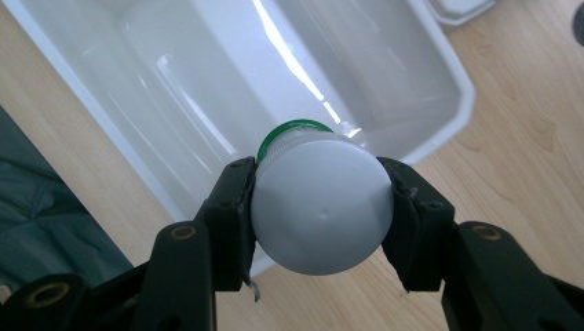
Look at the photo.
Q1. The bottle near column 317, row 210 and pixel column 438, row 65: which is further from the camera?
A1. Pixel column 438, row 65.

